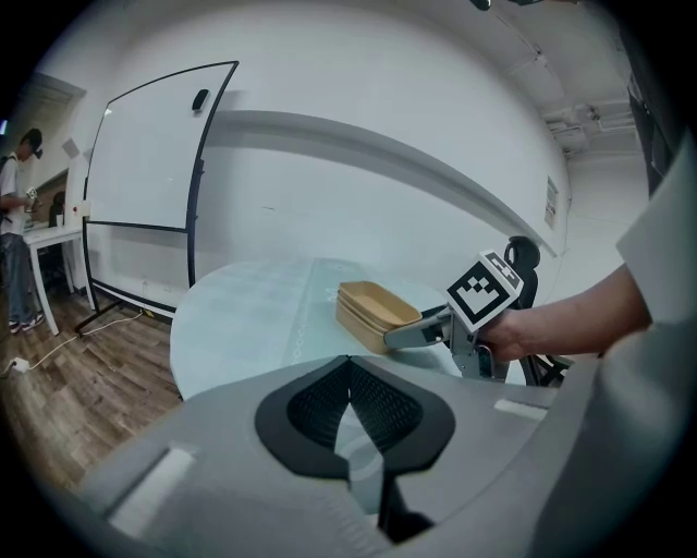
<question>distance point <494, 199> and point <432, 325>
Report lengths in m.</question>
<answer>1.462</answer>
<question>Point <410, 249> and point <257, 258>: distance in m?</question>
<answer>1.006</answer>
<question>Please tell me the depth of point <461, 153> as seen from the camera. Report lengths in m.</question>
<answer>0.786</answer>
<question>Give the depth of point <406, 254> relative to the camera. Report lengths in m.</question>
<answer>1.103</answer>
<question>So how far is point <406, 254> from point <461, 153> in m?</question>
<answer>0.785</answer>
